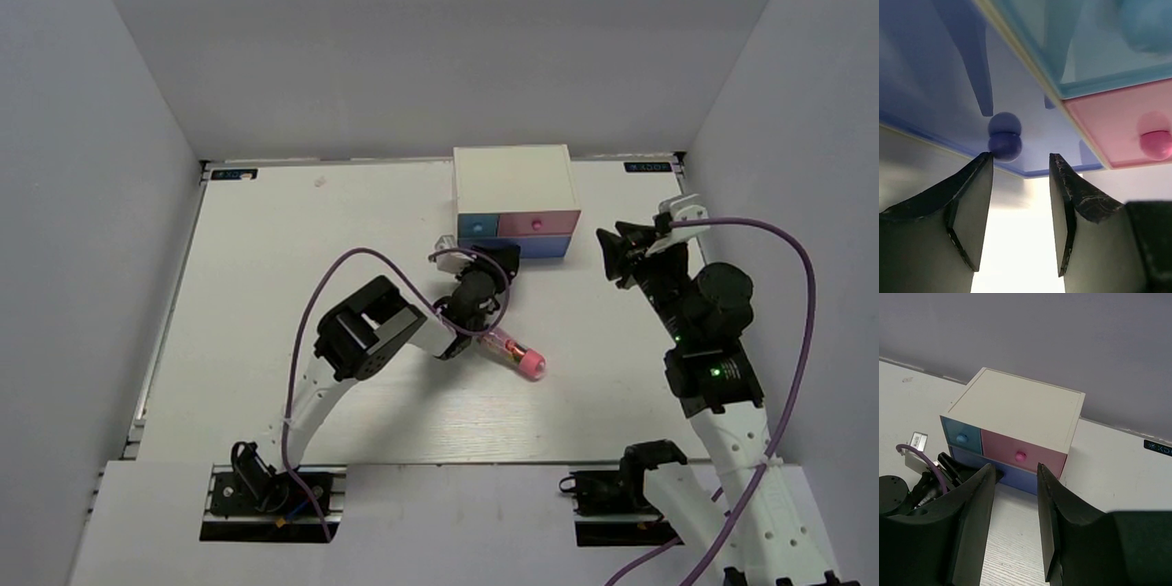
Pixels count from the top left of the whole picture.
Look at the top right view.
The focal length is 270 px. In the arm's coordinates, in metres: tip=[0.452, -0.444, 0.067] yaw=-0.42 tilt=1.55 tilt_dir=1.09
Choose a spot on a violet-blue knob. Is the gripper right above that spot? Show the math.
Violet-blue knob: at (1004, 137)
Going straight down, the gripper lands at: (1020, 159)
Offset right in the image ≈ -0.014 m
Offset up in the image ≈ 0.007 m
Image right, in the arm's axes = (cos(yaw), sin(yaw)) = (cos(-0.42), sin(-0.42)) = (0.913, -0.408)
Image up, in the arm's axes = (-sin(yaw), cos(yaw)) = (0.408, 0.913)
Move = offset right × image right + offset up × image up = -0.014 × (0.913, -0.408) + 0.007 × (0.408, 0.913) = (-0.010, 0.012) m
Target = tip + move = (0.452, -0.444) + (-0.010, 0.012) = (0.442, -0.432) m
Distance to move = √((-0.010)² + 0.012²) = 0.016 m
Lined up (within 0.02 m)? 0.016 < 0.02, so yes
